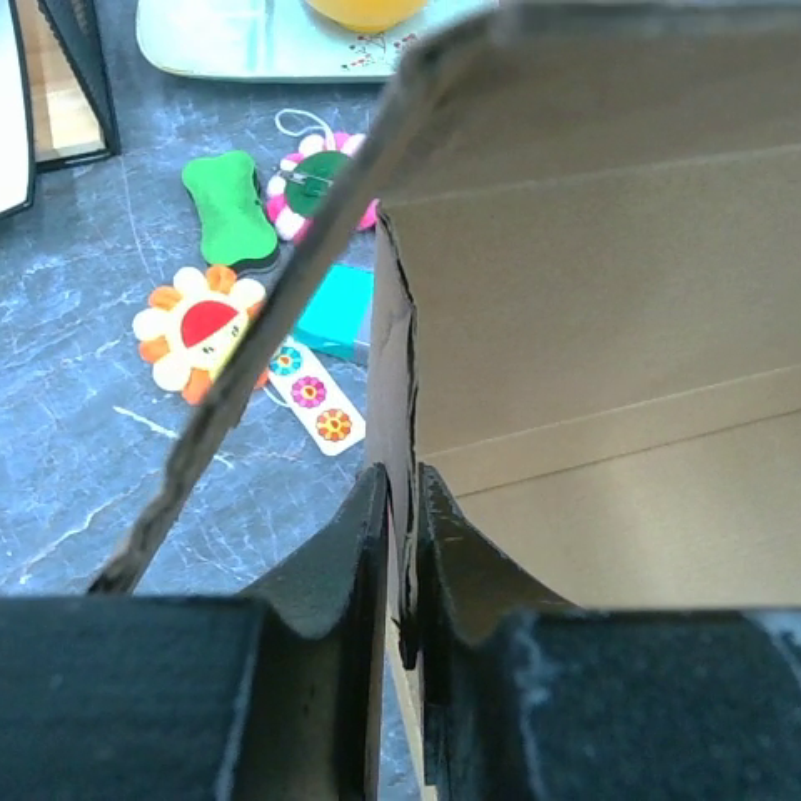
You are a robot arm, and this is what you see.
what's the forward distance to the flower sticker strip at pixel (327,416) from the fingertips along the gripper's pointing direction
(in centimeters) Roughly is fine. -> About 12 cm
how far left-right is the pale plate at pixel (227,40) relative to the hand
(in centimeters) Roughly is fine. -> 11 cm left
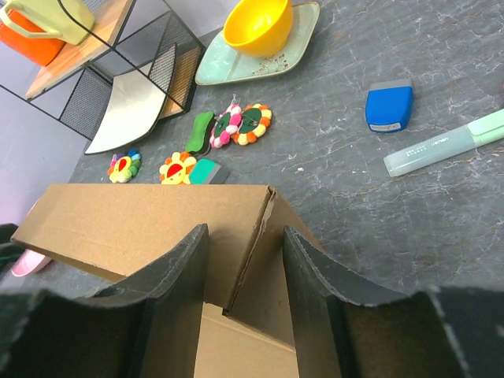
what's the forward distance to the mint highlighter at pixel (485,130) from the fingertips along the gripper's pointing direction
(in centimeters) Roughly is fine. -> About 12 cm
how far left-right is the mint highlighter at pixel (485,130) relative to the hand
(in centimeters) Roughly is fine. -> 20 cm right
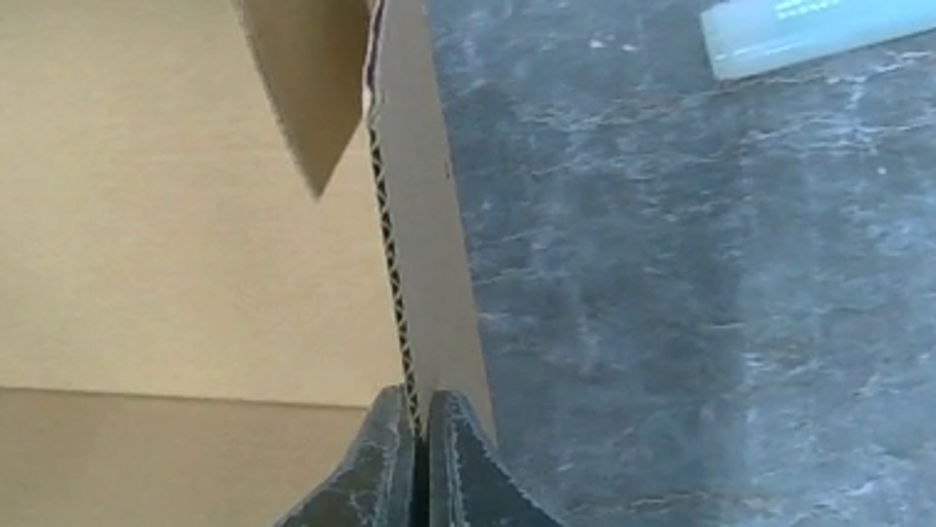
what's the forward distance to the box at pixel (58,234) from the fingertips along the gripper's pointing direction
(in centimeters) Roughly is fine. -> About 11 cm
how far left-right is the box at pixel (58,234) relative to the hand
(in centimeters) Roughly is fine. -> 10 cm left
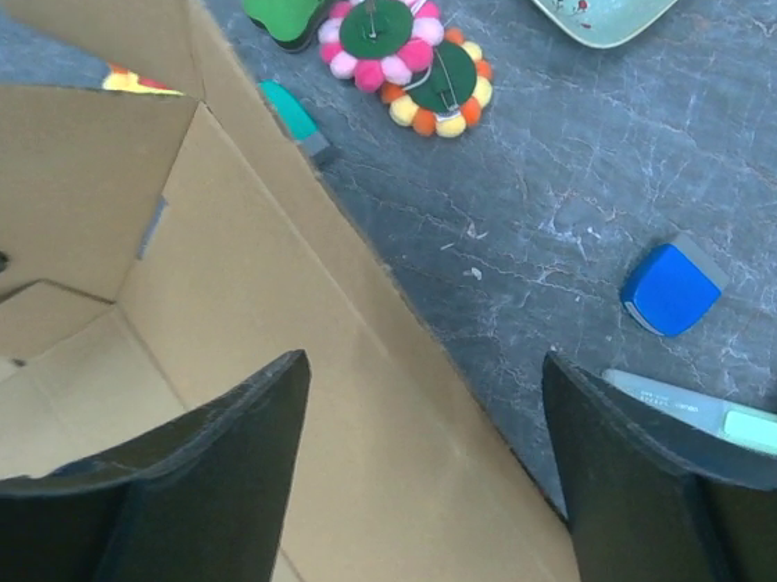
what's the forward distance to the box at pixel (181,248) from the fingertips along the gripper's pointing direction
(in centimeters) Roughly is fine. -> About 8 cm
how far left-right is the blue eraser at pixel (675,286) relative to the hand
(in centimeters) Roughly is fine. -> 14 cm right
